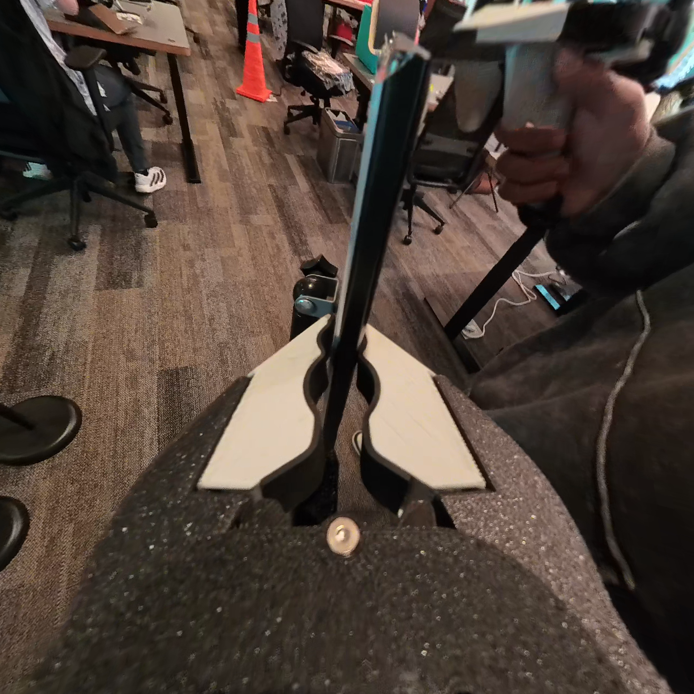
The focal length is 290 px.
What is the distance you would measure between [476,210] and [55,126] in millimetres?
2935

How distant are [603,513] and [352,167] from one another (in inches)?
108.16

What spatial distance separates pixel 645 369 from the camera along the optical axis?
0.215m

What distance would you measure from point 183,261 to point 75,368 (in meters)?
0.736

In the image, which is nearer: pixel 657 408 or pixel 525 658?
pixel 525 658

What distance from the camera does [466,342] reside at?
5.789 feet

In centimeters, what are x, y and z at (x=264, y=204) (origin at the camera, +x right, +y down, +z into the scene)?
(-58.6, -101.6, 207.4)

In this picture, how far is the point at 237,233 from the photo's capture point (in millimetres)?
1834

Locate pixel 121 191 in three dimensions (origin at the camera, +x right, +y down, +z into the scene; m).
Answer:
(-1.389, -0.958, 1.797)

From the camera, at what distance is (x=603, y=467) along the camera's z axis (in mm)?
202

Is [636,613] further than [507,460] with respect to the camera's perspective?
Yes

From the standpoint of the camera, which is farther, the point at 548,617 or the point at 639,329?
the point at 639,329

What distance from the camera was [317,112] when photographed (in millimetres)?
2739

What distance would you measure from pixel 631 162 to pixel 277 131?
128.87 inches

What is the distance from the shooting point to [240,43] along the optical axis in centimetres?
389.8

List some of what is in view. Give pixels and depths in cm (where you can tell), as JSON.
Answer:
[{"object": "metal bin", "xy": [338, 150], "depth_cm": 226.6}, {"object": "desk", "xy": [150, 34], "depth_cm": 142.5}, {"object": "metal clamp", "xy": [315, 296]}, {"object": "orange cone", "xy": [253, 56], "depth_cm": 280.4}]

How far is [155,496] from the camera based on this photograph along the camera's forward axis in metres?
0.061

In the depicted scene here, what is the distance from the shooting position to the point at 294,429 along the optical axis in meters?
0.076
